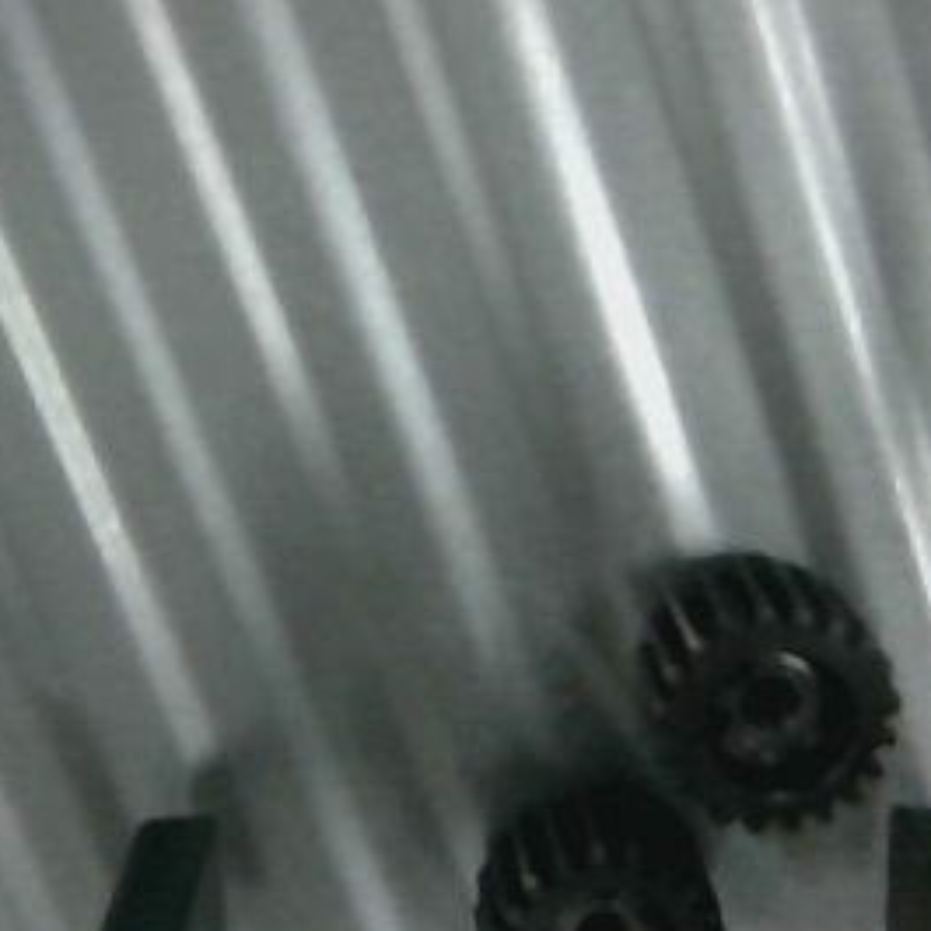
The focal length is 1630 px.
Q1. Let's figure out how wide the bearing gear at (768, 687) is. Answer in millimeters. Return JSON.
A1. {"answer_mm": 21}

